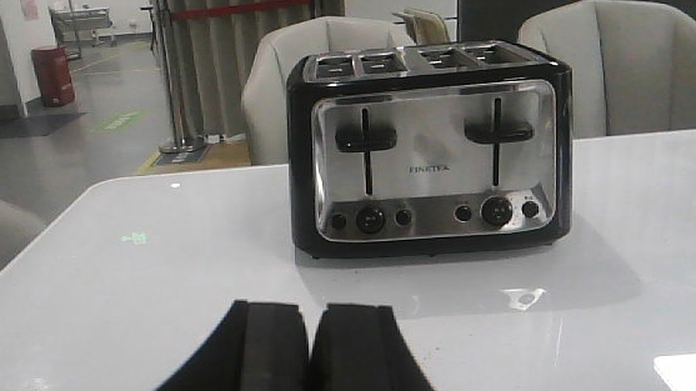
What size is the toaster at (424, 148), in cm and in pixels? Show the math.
Real size ~ 25.0 cm
Edge pixels: (288, 154), (571, 142)
Size in the image = sqrt((571 - 288)**2 + (154 - 142)**2) = 283 px
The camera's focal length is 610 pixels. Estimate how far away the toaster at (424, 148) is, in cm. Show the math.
Depth = focal length * real size / size in the image = 610 * 25.0 / 283 = 53.9 cm
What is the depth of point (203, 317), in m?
0.52
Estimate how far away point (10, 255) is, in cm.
73.5
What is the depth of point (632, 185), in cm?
72.1
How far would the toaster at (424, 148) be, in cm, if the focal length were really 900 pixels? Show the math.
Depth = focal length * real size / size in the image = 900 * 25.0 / 283 = 79.5 cm
